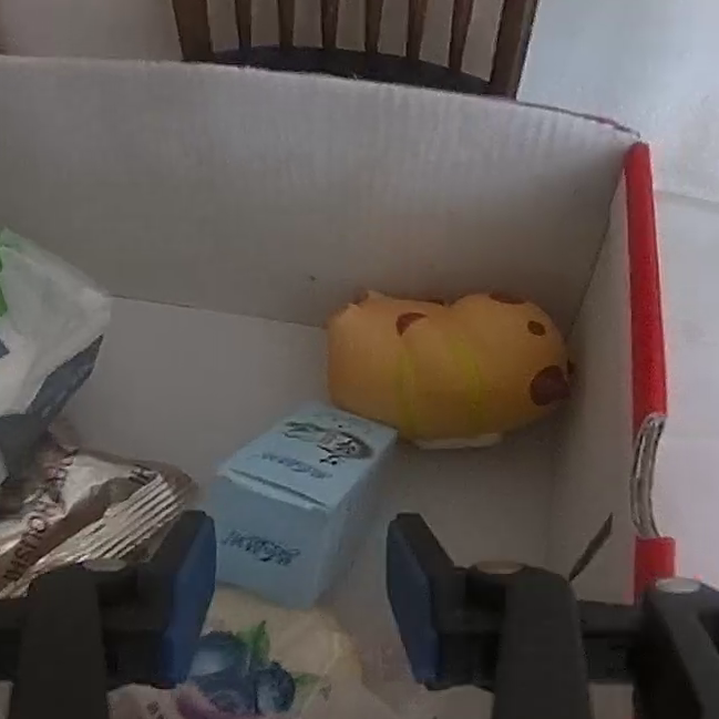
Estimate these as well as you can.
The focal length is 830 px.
<question>I'm curious, is the yellow plush toy wider than 4 in? (yes/no)</question>
<answer>no</answer>
<question>Across the image, toward the pale blue carton seen at (287, 503), which way does the yellow plush toy need to go? Left or right?</question>
<answer>left</answer>
<question>To reach the pale blue carton seen at (287, 503), which vertical direction in the picture must the yellow plush toy travel?</question>
<answer>down</answer>
